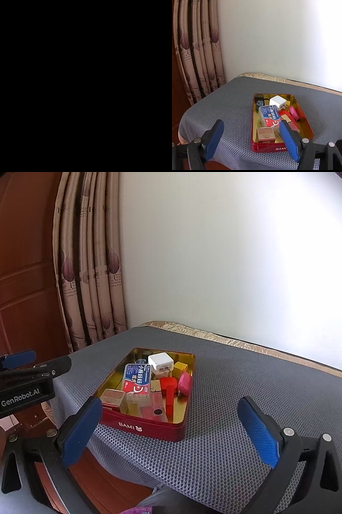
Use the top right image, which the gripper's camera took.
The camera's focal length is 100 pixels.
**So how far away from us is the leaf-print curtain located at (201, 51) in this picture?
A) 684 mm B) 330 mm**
A

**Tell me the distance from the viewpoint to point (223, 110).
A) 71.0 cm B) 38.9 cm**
B

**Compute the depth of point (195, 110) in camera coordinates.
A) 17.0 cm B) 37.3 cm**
B

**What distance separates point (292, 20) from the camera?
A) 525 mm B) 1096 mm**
A

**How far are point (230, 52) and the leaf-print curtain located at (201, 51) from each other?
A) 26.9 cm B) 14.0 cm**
A

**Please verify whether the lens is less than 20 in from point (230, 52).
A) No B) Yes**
A

